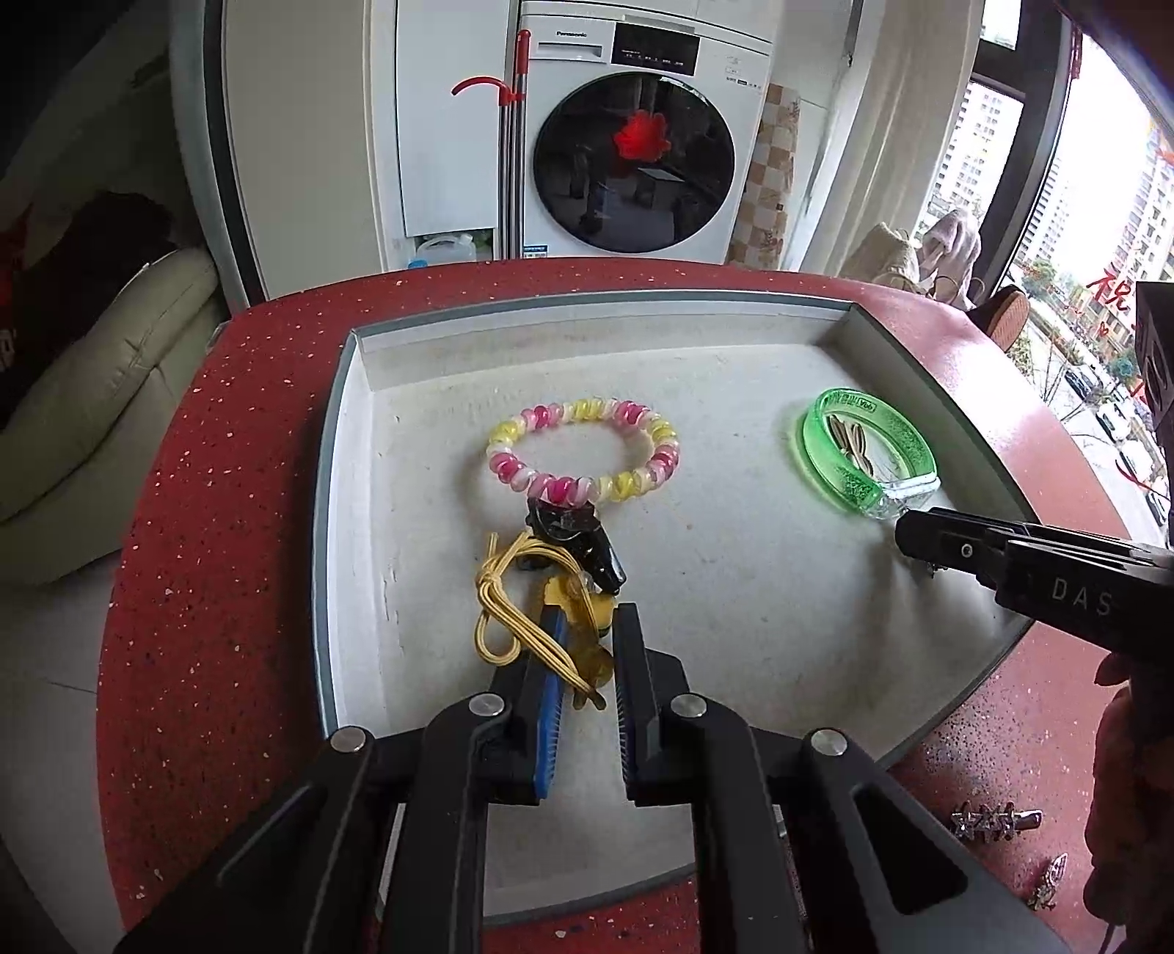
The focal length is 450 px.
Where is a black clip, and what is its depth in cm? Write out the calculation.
Pixel: (572, 528)
Edges: (540, 500), (624, 571)
Span in the image = √((624 - 540)² + (571 - 500)²) = 110 px
Physical span ≈ 3.3 cm
Depth = focal length · physical span / span in the image = 450 · 3.3 / 110 = 13.5 cm
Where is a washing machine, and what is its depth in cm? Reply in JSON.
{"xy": [633, 140], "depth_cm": 79.3}
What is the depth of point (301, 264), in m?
0.624
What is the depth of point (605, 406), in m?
0.186
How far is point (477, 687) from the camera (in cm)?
12.2
